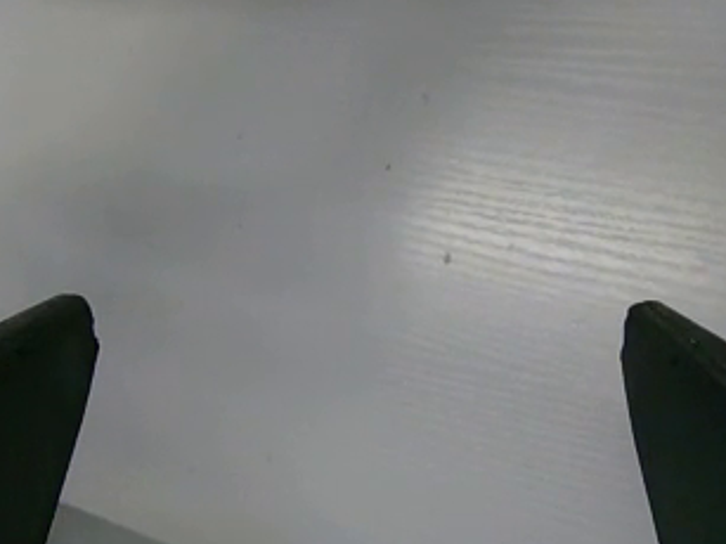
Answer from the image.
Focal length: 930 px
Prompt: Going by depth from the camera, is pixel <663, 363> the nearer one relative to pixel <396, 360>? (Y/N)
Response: Y

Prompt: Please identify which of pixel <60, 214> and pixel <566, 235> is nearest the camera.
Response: pixel <566, 235>

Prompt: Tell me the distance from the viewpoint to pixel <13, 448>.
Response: 12.1 cm

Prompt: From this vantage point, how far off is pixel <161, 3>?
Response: 42.2 cm

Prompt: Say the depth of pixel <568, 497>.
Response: 31.2 cm

